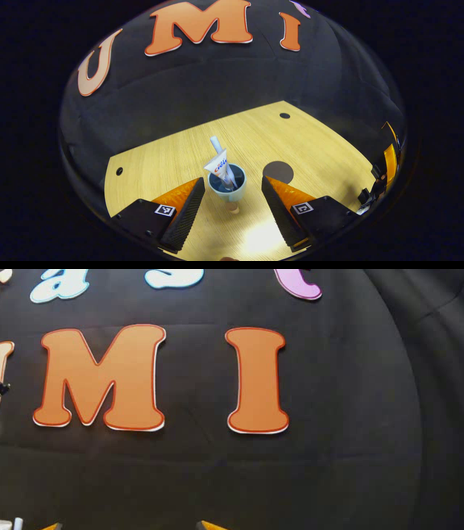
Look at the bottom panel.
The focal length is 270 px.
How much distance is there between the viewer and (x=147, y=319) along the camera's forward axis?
62.3 cm

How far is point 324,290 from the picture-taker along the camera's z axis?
2.369 feet

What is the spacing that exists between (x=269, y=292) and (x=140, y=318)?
378mm

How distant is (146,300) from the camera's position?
638 mm

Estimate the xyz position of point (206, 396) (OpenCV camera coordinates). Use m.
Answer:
(-0.059, -0.007, 0.602)

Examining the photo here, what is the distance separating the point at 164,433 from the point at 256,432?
21.5 cm

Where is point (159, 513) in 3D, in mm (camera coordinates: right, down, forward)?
(-152, 304, 542)

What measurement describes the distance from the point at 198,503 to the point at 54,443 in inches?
16.11

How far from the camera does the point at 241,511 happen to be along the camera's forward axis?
1.859 feet

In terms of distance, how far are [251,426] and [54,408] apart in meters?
0.503

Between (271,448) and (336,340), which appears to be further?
(336,340)

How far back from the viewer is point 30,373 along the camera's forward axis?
0.558 metres

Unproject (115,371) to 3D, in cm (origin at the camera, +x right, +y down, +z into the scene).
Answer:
(-28.1, -8.4, 58.5)

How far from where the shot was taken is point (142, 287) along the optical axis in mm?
647

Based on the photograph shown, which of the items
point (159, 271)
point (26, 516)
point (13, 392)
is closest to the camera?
point (26, 516)

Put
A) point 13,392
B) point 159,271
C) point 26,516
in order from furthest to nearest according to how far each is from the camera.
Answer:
1. point 159,271
2. point 13,392
3. point 26,516

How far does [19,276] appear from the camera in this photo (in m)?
0.627

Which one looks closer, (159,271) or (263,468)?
(263,468)

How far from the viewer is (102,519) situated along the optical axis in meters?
0.515

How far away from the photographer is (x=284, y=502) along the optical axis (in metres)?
0.581

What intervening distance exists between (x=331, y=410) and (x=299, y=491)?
233mm

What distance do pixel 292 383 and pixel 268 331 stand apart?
6.11 inches

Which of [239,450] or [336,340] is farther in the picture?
[336,340]
